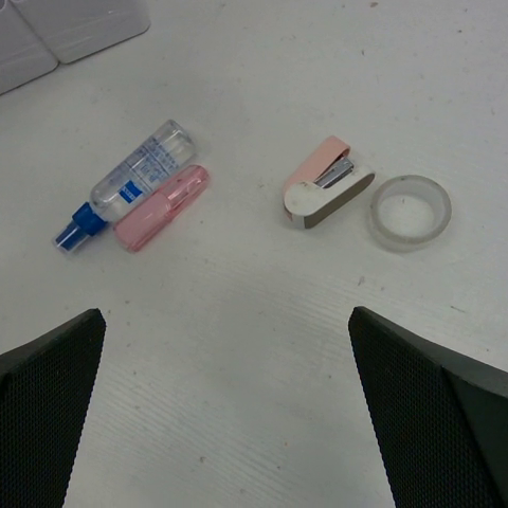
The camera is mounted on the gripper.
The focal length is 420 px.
Q1. How far is the blue cap at (87,222) away from the pink highlighter at (176,195) in cm?
A1. 7.0

Q2. What size is the pink highlighter along its longest edge in cm?
A2. 8.5

Q3. Edge to edge, how wide is the pink highlighter in cm?
A3. 2.4

